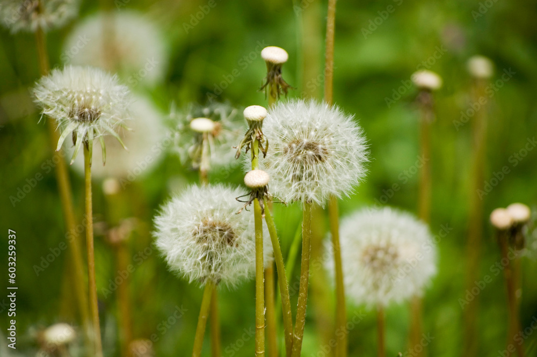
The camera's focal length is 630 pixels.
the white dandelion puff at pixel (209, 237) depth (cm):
25
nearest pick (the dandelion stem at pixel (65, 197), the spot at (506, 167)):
dandelion stem at pixel (65, 197)
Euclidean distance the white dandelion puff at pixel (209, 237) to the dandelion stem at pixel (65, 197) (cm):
9
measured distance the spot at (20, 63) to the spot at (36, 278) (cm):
15
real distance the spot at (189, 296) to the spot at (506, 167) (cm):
25
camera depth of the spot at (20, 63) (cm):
44
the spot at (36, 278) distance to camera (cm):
39
